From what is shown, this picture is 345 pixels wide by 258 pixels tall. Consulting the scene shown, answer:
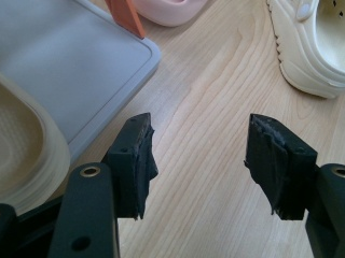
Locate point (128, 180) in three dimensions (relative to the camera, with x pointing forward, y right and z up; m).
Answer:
(0.078, -0.015, -0.017)

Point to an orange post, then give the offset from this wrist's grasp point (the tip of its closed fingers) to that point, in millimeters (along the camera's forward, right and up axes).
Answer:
(126,16), offset (132, -60, 125)

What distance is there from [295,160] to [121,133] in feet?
0.202

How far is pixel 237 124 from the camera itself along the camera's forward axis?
0.258 m

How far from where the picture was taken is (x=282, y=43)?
1.044ft

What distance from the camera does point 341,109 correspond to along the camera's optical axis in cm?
30.9

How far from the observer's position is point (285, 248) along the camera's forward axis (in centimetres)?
21.0

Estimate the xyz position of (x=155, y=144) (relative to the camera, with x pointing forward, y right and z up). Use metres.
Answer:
(0.225, -0.016, -0.015)

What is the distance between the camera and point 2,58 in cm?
21.7

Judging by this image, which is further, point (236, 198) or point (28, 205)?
point (236, 198)

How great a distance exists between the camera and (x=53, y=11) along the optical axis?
255 millimetres

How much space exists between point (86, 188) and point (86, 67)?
195mm

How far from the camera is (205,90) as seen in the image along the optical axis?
0.267 m

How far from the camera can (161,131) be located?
0.232m

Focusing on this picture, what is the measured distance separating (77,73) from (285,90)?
0.249m

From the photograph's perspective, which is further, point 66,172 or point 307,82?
point 307,82

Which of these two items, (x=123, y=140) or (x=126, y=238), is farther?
(x=126, y=238)

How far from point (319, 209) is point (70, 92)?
0.212 metres
